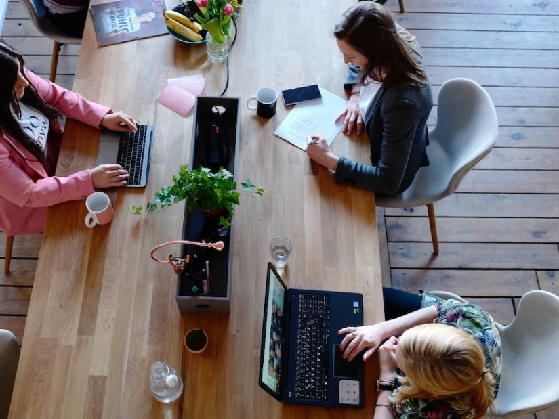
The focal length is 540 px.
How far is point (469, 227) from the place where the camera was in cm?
296

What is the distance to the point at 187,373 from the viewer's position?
5.42 ft

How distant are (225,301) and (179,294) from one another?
148 millimetres

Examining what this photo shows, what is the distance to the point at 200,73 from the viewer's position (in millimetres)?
2285

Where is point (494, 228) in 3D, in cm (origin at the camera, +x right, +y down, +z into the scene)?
(116, 10, 297)

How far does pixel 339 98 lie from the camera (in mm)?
2253

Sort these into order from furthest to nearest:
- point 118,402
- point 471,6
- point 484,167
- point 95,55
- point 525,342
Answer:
point 471,6 > point 484,167 > point 95,55 > point 525,342 > point 118,402

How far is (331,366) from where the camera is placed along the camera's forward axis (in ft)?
5.50

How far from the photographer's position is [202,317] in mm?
1742

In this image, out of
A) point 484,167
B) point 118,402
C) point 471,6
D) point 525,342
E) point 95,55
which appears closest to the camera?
point 118,402

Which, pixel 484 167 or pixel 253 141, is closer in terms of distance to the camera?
pixel 253 141

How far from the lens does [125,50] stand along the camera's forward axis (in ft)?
7.62

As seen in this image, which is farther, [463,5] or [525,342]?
[463,5]

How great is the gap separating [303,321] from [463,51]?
2.57 meters

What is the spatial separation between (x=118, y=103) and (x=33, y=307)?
898mm

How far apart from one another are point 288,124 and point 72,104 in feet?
2.85

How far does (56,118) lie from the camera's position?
229cm

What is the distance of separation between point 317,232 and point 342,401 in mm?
582

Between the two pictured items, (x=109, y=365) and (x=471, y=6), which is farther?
(x=471, y=6)

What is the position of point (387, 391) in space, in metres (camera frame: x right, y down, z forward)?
(0.32, 0.55, 1.63)

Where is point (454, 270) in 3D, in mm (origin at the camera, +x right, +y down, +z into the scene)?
(913, 318, 2844)

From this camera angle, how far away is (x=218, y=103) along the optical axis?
2.06 meters

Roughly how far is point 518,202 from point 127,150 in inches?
85.4
